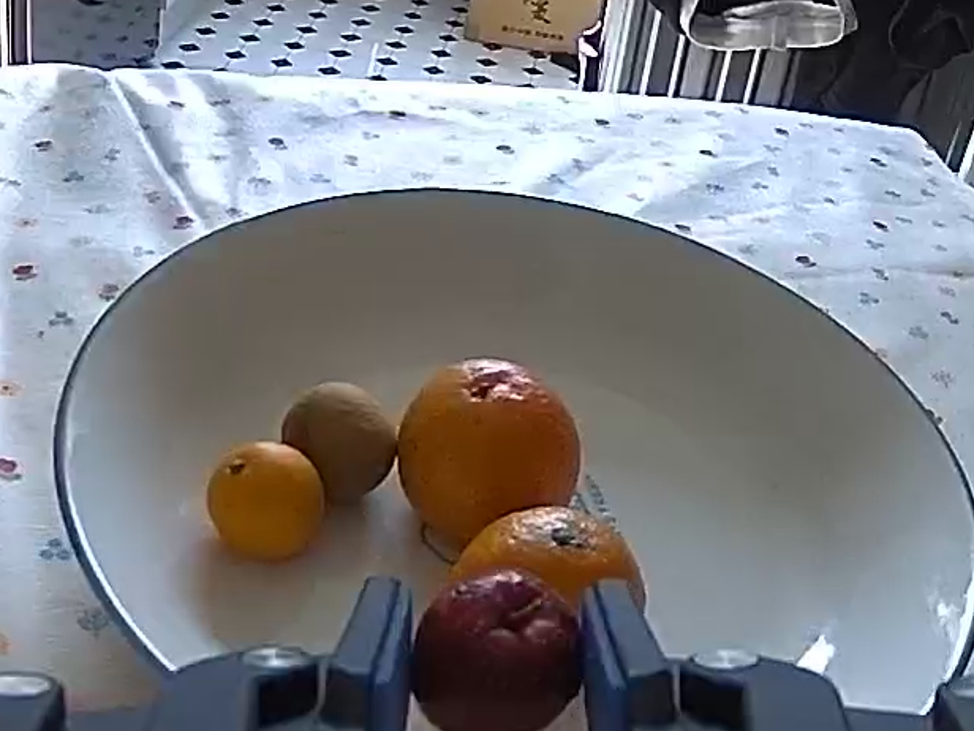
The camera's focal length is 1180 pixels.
Question: Can you work out the 3D position of the small orange citrus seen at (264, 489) relative to the camera? Please use x right, y down, z forward and give the numbers in cm.
Answer: (-5.0, 3.4, 24.4)

Question: Determine the vector, in cm, from the camera's origin to the small red apple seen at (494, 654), with components along x right, y down, z forward.
Answer: (-0.1, 3.8, 13.2)

